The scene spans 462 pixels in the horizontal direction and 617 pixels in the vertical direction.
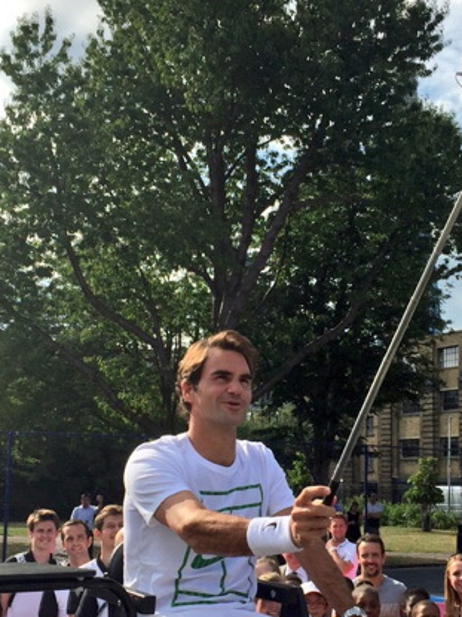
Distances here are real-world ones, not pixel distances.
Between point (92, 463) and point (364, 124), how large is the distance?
21.0m

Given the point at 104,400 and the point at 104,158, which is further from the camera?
the point at 104,400

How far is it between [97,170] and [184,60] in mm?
3100

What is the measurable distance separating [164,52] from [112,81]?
4.48 feet

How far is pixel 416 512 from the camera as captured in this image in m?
43.9

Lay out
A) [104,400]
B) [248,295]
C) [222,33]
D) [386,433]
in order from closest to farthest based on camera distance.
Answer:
[222,33], [248,295], [104,400], [386,433]

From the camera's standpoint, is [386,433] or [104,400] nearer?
[104,400]

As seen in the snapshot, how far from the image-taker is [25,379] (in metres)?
30.7

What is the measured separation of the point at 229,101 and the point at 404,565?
521 inches

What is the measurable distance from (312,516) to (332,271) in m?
24.1

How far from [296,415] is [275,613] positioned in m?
23.6

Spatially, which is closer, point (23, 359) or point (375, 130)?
point (375, 130)

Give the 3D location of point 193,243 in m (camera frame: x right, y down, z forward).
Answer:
(-0.85, -1.48, 20.74)

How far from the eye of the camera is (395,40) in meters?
21.2

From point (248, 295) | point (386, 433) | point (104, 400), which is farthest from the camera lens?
point (386, 433)

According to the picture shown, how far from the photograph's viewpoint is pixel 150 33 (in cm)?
2120

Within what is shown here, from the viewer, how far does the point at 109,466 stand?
35.8 meters

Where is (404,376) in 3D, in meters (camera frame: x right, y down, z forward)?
(5.55, 2.19, 29.05)

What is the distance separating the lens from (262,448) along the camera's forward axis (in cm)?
294

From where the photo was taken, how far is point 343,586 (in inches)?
104

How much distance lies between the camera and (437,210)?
21.8 m

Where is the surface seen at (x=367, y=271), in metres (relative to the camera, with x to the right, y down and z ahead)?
(3.57, -0.96, 23.92)

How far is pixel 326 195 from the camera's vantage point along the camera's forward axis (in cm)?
2339
